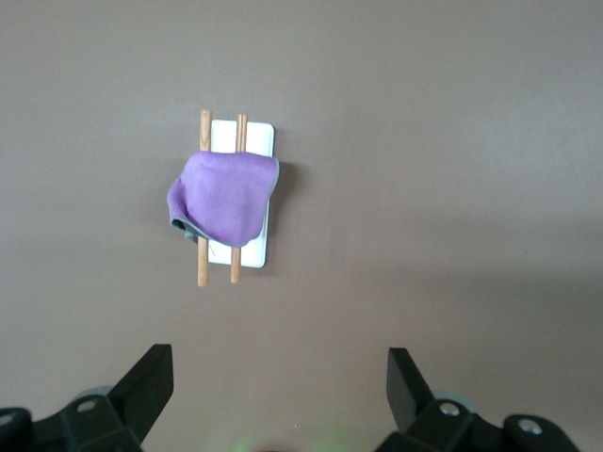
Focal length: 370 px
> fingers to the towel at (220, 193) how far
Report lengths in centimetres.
36.4
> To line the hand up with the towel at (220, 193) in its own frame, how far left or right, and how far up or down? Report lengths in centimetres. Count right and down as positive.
(-10.3, -8.2)
